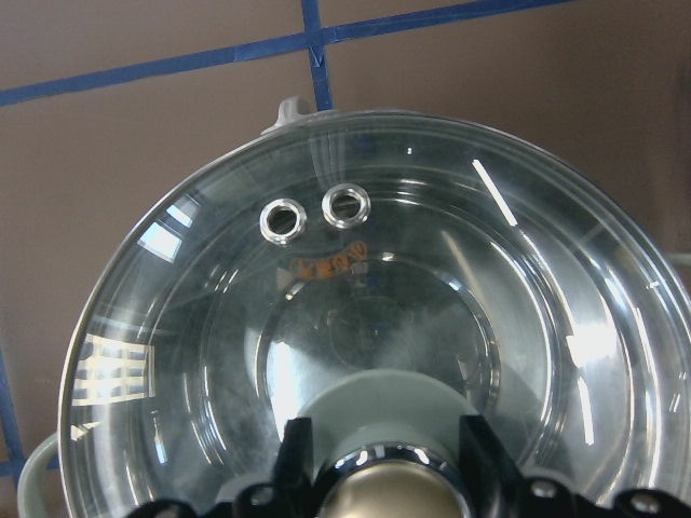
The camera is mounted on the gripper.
<question>From where this photo was taken, how far away is the spot at <569, 325>?
a) 6 inches
b) 9 inches</question>
<answer>b</answer>
<question>Hey, which is nearer the camera, the spot at <26, 390> or the spot at <370, 371>?
a) the spot at <370, 371>
b) the spot at <26, 390></question>
<answer>a</answer>
<question>Camera-to-spot at <253, 48> range?
a) 12 inches
b) 4 inches
c) 2 inches
d) 7 inches</question>
<answer>a</answer>
<question>If you measured straight from the spot at <569, 325> to the spot at <591, 104> with a ruler, what would you get?
a) 6 inches
b) 11 inches</question>
<answer>a</answer>
<question>If I drew a straight line from the spot at <26, 390> to the spot at <253, 48>, how long would it be?
a) 3 inches
b) 6 inches
c) 10 inches
d) 19 inches</question>
<answer>c</answer>
<question>Please tell me the depth of the spot at <85, 36> as seen from the camera.
a) 22 inches
b) 39 inches
c) 12 inches</question>
<answer>c</answer>
<question>What's the z-distance of the spot at <591, 104> from the camera?
a) 8 inches
b) 12 inches</question>
<answer>b</answer>
